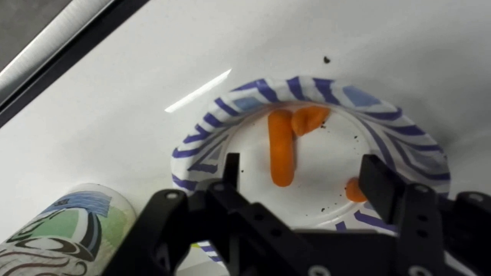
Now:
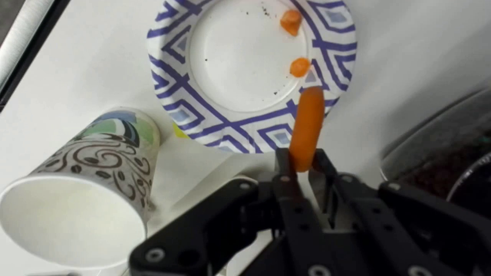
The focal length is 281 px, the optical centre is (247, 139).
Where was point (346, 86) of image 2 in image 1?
hidden
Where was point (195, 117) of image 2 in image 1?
hidden
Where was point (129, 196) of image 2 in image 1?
out of view
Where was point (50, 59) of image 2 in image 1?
[30, 122]
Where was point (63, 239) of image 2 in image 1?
out of view
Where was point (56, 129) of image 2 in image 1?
[23, 185]
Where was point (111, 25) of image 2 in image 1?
[105, 107]
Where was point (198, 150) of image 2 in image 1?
hidden
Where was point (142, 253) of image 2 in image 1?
on the gripper
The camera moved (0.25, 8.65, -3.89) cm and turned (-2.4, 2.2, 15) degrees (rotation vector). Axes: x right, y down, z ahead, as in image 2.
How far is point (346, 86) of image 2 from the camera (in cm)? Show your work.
In image 1: hidden, so can't triangulate
Depth ≈ 23.4 cm
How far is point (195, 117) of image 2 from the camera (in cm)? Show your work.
In image 1: hidden, so can't triangulate
Depth ≈ 24.1 cm
